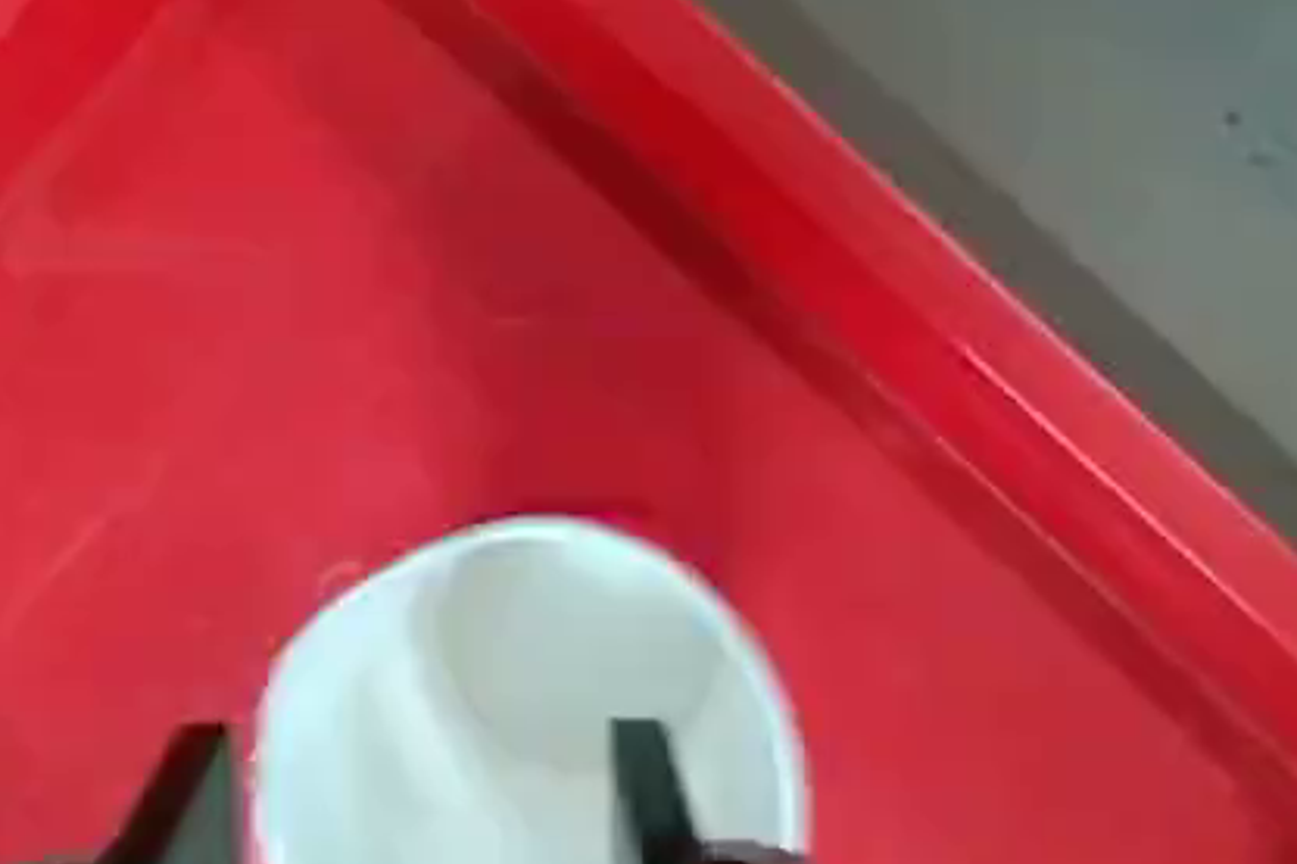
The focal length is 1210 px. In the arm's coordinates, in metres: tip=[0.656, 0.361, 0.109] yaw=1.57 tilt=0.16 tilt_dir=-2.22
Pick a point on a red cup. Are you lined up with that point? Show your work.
Red cup: pixel (494, 631)
Spot straight below the gripper: (490, 648)
Offset right in the picture ≈ 0.001 m
Offset up in the picture ≈ 0.003 m
Picture right, in the arm's axes = (cos(yaw), sin(yaw)) = (cos(1.57), sin(1.57)) = (0.001, 1.000)
Picture up, in the arm's axes = (-sin(yaw), cos(yaw)) = (-1.000, 0.001)
Move = offset right × picture right + offset up × picture up = 0.001 × (0.001, 1.000) + 0.003 × (-1.000, 0.001) = (-0.003, 0.001) m
Goal = tip + move = (0.656, 0.361) + (-0.003, 0.001) = (0.653, 0.362) m
Distance to move = √((-0.003)² + 0.001²) = 0.003 m
Lined up (within 0.02 m)? 0.003 < 0.02, so yes
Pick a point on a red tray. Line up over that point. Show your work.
Red tray: pixel (151, 341)
Spot straight below the gripper: (490, 648)
Offset right in the picture ≈ -0.078 m
Offset up in the picture ≈ 0.053 m
Picture right, in the arm's axes = (cos(yaw), sin(yaw)) = (cos(1.57), sin(1.57)) = (0.001, 1.000)
Picture up, in the arm's axes = (-sin(yaw), cos(yaw)) = (-1.000, 0.001)
Move = offset right × picture right + offset up × picture up = -0.078 × (0.001, 1.000) + 0.053 × (-1.000, 0.001) = (-0.053, -0.078) m
Goal = tip + move = (0.656, 0.361) + (-0.053, -0.078) = (0.603, 0.283) m
Distance to move = √((-0.053)² + (-0.078)²) = 0.094 m
Lined up to begin with (within 0.02 m)? 0.094 ≥ 0.02, so no
